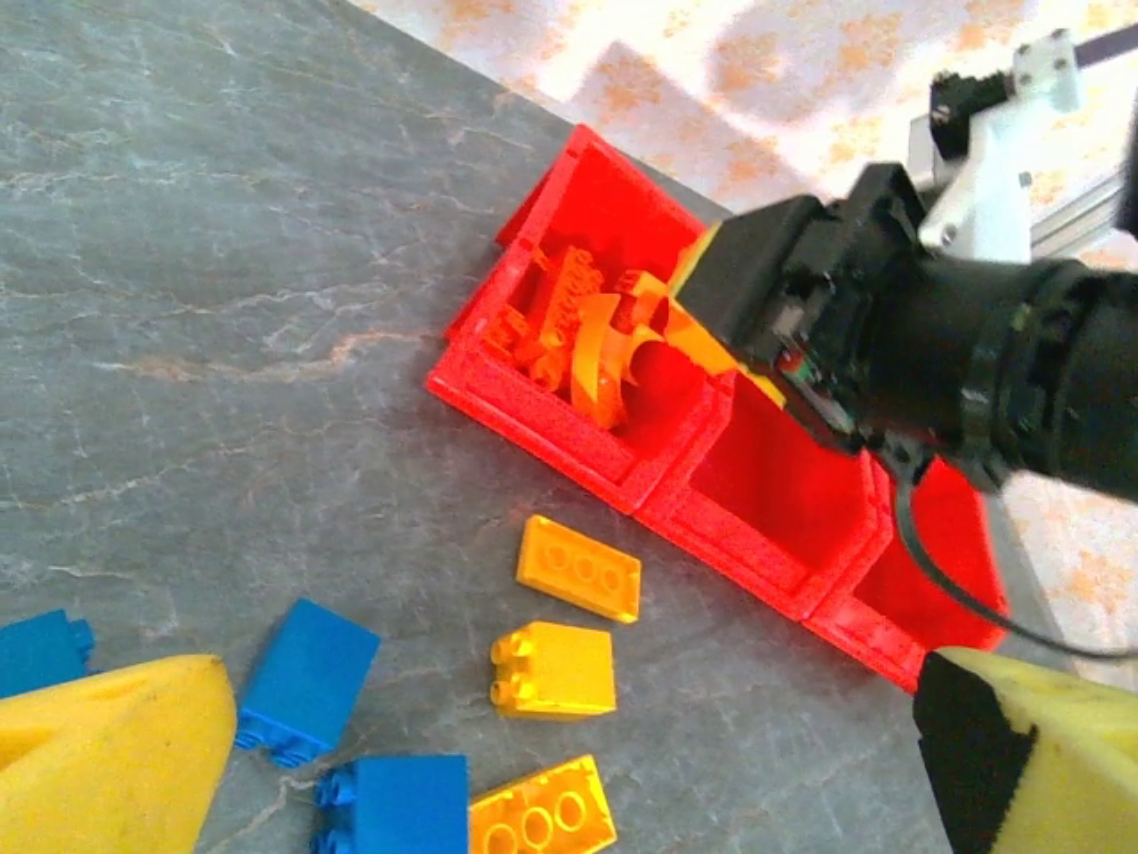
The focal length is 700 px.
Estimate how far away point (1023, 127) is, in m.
0.22
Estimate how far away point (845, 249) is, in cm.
19.8
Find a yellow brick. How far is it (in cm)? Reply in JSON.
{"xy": [562, 561], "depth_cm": 32.8}
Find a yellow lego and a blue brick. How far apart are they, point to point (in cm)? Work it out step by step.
Yellow lego: pixel (552, 668), depth ≈ 27.6 cm
Blue brick: pixel (303, 689), depth ≈ 21.9 cm
Difference across the image ≈ 7.9 cm
Depth difference = 27.6 - 21.9 = 5.7 cm
Total distance = sqrt(difference across the image^2 + depth difference^2) = sqrt(7.9^2 + 5.7^2) = 9.7 cm
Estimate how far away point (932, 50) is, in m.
0.56
